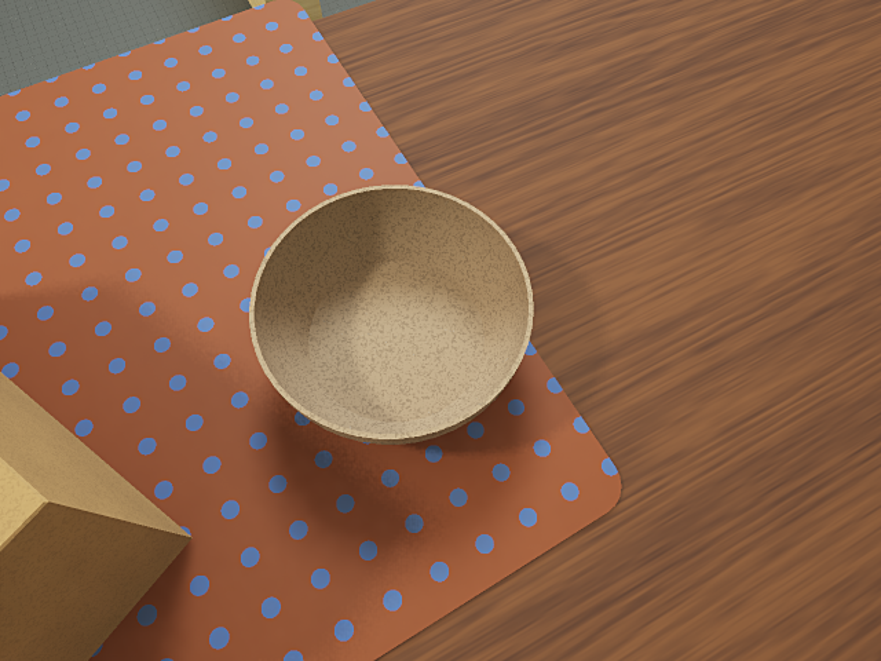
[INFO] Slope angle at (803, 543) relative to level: 0 degrees
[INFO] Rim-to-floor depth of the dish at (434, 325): 4.7 centimetres
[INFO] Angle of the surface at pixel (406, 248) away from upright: 39 degrees
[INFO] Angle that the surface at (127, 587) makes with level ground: 90 degrees
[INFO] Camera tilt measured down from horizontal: 66 degrees
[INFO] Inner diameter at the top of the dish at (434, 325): 13.8 centimetres
